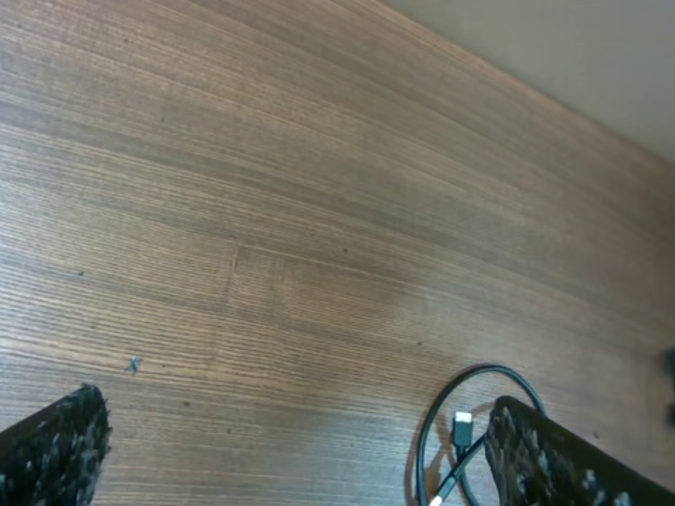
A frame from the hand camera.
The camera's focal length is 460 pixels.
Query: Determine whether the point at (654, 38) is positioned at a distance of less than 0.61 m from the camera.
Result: Yes
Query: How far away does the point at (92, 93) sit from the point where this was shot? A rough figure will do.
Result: About 29 cm
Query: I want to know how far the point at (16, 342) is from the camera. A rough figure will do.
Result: About 24 cm
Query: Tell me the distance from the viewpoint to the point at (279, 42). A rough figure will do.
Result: About 38 cm
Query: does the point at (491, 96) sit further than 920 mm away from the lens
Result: No
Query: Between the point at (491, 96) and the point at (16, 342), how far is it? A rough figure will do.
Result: About 48 cm
